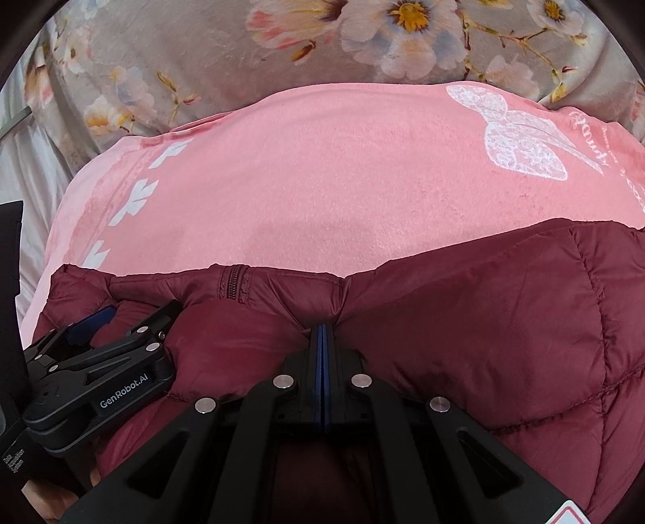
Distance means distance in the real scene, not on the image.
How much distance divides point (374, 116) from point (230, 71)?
0.299 meters

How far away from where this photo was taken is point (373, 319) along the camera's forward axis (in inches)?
4.31

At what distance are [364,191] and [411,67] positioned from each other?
0.338m

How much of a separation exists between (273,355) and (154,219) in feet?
0.920

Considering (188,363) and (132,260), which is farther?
(132,260)

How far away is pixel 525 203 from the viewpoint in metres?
0.149

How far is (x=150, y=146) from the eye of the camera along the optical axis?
44.1 centimetres

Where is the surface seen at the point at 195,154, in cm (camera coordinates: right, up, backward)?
(-21.3, 19.1, -34.4)

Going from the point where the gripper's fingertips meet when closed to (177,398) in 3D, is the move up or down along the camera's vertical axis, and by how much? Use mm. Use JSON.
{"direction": "down", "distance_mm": 21}

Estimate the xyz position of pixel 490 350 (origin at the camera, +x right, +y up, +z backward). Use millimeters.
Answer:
(59, -28, -71)

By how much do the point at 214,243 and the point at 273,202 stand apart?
64mm

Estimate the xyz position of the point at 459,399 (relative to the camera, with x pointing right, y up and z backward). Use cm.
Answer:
(4.7, -4.5, -6.9)

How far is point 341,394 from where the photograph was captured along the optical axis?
7.4cm

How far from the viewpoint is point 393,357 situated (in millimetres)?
92

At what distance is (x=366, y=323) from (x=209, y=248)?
6.12 inches

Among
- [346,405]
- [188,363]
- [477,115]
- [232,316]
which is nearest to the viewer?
[346,405]

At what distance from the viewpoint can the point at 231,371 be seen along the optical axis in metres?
0.093

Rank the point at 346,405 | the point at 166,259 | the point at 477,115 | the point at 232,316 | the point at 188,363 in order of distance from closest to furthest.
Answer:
the point at 346,405 < the point at 188,363 < the point at 232,316 < the point at 166,259 < the point at 477,115

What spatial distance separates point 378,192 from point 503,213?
10.3 centimetres

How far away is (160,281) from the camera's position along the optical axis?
14.7 centimetres

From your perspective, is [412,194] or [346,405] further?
[412,194]

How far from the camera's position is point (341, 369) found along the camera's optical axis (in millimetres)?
86

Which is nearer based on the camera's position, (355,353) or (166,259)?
(355,353)

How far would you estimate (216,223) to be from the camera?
221mm

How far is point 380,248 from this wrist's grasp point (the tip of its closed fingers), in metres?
0.069

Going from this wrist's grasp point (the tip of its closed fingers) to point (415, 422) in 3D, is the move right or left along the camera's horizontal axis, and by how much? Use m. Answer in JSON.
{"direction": "right", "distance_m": 0.027}

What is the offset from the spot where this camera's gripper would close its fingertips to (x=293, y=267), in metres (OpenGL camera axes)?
(-0.021, 0.039, -0.037)
